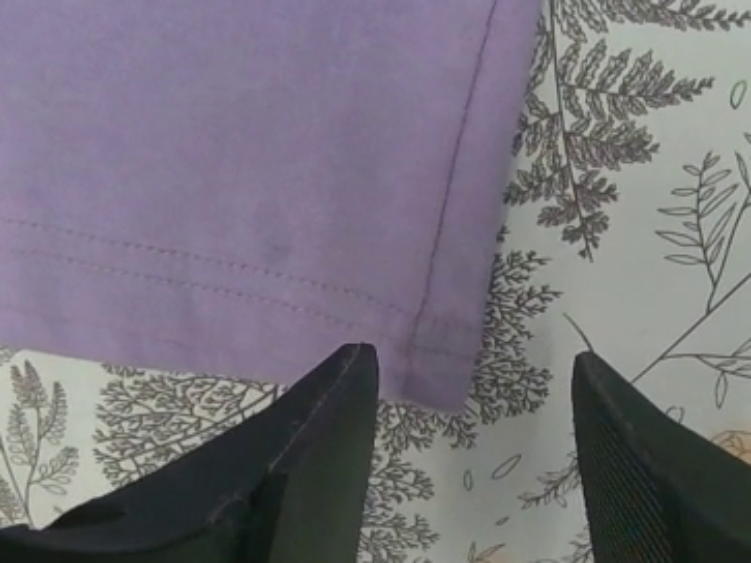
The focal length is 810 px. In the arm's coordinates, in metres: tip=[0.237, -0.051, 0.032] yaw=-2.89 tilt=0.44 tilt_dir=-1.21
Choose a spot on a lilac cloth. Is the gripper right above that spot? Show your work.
Lilac cloth: at (183, 25)
Where the gripper would land: (474, 312)
Gap right in the image ≈ -0.052 m
Gap up in the image ≈ 0.058 m
Image right, in the arm's axes = (cos(yaw), sin(yaw)) = (cos(-2.89), sin(-2.89)) = (-0.969, -0.249)
Image up, in the arm's axes = (-sin(yaw), cos(yaw)) = (0.249, -0.969)
Move = gap right * image right + gap up * image up = -0.052 * (-0.969, -0.249) + 0.058 * (0.249, -0.969) = (0.065, -0.043) m
Target = tip + move = (0.237, -0.051) + (0.065, -0.043) = (0.302, -0.094) m
Distance to move = sqrt(0.065^2 + (-0.043)^2) = 0.078 m
Lined up (within 0.02 m)? 0.078 >= 0.02, so no
